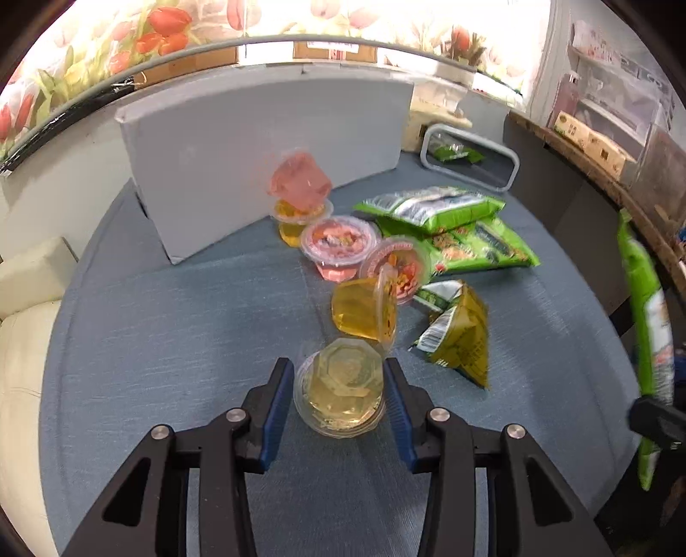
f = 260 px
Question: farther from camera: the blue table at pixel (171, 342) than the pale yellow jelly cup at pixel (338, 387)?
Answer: yes

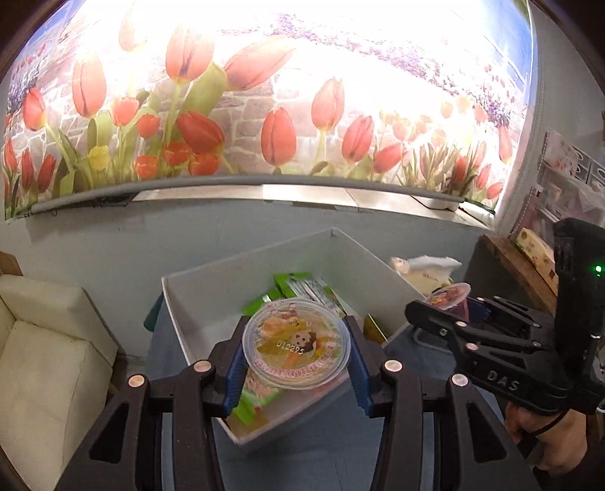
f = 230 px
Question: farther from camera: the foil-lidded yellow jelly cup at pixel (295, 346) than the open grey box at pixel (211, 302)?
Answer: no

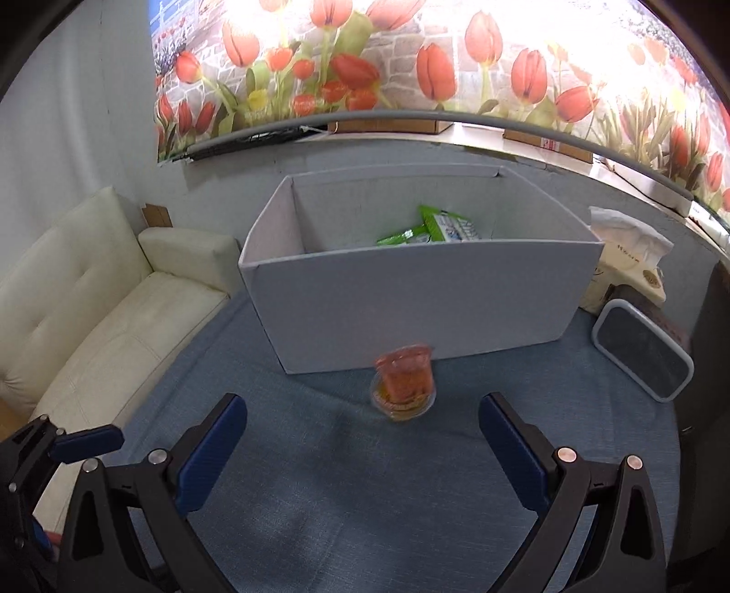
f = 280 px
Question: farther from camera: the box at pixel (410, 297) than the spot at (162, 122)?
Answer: no

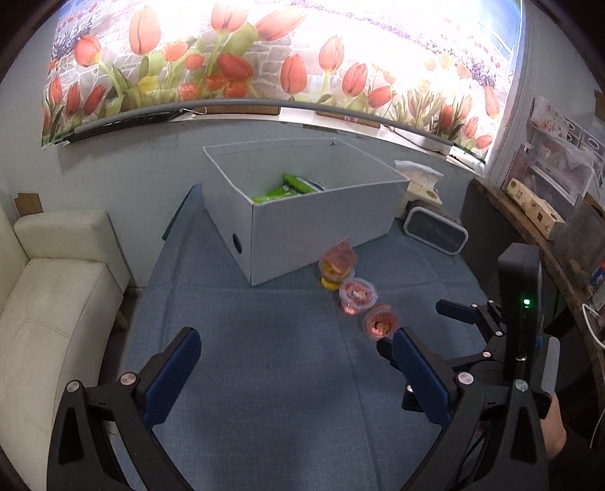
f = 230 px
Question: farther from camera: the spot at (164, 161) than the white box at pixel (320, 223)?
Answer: yes

